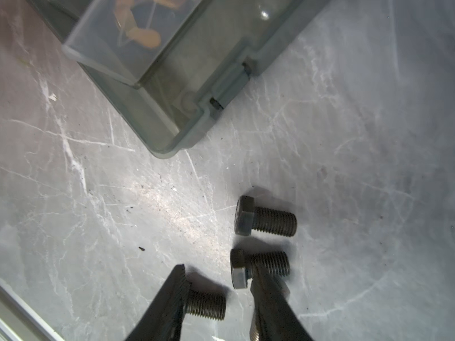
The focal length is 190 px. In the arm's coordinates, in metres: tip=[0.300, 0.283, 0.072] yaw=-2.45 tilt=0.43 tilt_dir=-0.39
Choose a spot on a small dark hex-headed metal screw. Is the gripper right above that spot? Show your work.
Small dark hex-headed metal screw: pixel (264, 219)
Going straight down, the gripper lands at: (232, 227)
Gap right in the image: about 0.023 m
Gap up in the image: about 0.014 m
Image right, in the arm's axes = (cos(yaw), sin(yaw)) = (cos(-2.45), sin(-2.45)) = (-0.770, -0.638)
Image up, in the arm's axes = (-sin(yaw), cos(yaw)) = (0.638, -0.770)
Move = gap right * image right + gap up * image up = 0.023 * (-0.770, -0.638) + 0.014 * (0.638, -0.770) = (-0.009, -0.025) m
Target = tip + move = (0.300, 0.283) + (-0.009, -0.025) = (0.291, 0.258) m
Distance to move = sqrt((-0.009)^2 + (-0.025)^2) = 0.027 m
Lined up (within 0.02 m)? 0.027 >= 0.02, so no
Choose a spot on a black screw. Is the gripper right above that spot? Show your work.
Black screw: pixel (205, 304)
Going straight down, the gripper lands at: (232, 227)
Gap right in the image: about -0.019 m
Gap up in the image: about -0.053 m
Image right, in the arm's axes = (cos(yaw), sin(yaw)) = (cos(-2.45), sin(-2.45)) = (-0.770, -0.638)
Image up, in the arm's axes = (-sin(yaw), cos(yaw)) = (0.638, -0.770)
Move = gap right * image right + gap up * image up = -0.019 * (-0.770, -0.638) + (-0.053) * (0.638, -0.770) = (-0.019, 0.053) m
Target = tip + move = (0.300, 0.283) + (-0.019, 0.053) = (0.281, 0.336) m
Distance to move = sqrt((-0.019)^2 + 0.053^2) = 0.056 m
Lined up (within 0.02 m)? 0.056 >= 0.02, so no
